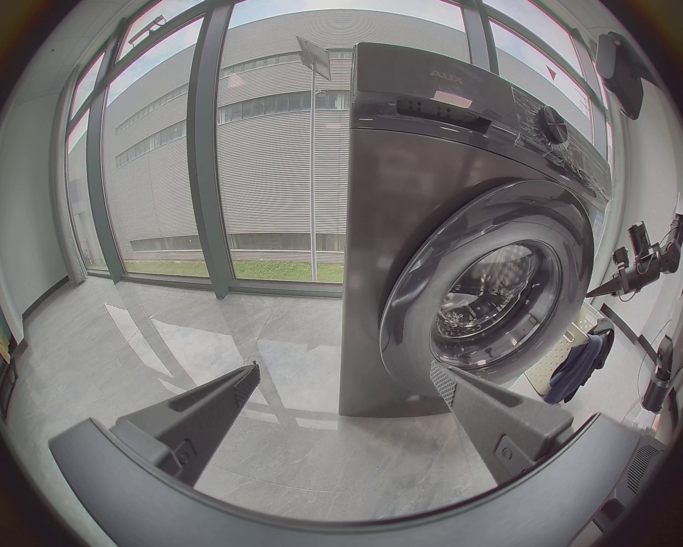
Tell me the distance from the viewpoint to the point at column 239, row 287. Use inches. Tell me briefly.

44 inches from the camera.

How far away from the viewer does the point at column 389, row 214 sit? Use inches. Tell me briefly.

I'd say 9 inches.

Depth ordering question: the washing machine at pixel column 399, row 214 in front of the point at column 329, row 227 relative to the camera? (yes/no)

yes

Please determine how far apart the point at column 389, row 214 and the point at column 202, row 159 are. Use inches. Tell me briefly.

Close to 42 inches.

The washing machine at pixel column 399, row 214 from the point at column 462, row 157, distance? Use inches. Tell me briefly.

Straight line: 4 inches.

